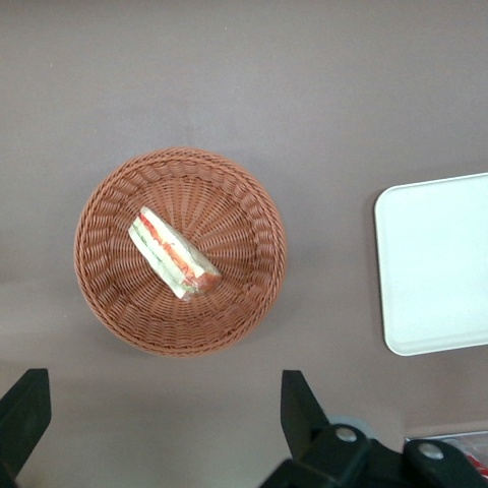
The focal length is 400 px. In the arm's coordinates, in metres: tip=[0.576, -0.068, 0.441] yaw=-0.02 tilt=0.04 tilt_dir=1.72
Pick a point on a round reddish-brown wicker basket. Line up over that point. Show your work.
Round reddish-brown wicker basket: at (202, 193)
Where the gripper would land: (188, 259)
Offset right in the picture ≈ 0.020 m
Offset up in the picture ≈ 0.080 m
Picture right, in the arm's axes = (cos(yaw), sin(yaw)) = (cos(-0.02), sin(-0.02)) = (1.000, -0.020)
Picture up, in the arm's axes = (-sin(yaw), cos(yaw)) = (0.020, 1.000)
Move = offset right · picture right + offset up · picture up = 0.020 · (1.000, -0.020) + 0.080 · (0.020, 1.000) = (0.022, 0.080) m
Target = tip + move = (0.576, -0.068) + (0.022, 0.080) = (0.598, 0.012) m
Length of the move = √(0.022² + 0.080²) = 0.083 m
Lined up before the move (within 0.02 m)? 0.083 ≥ 0.02, so no
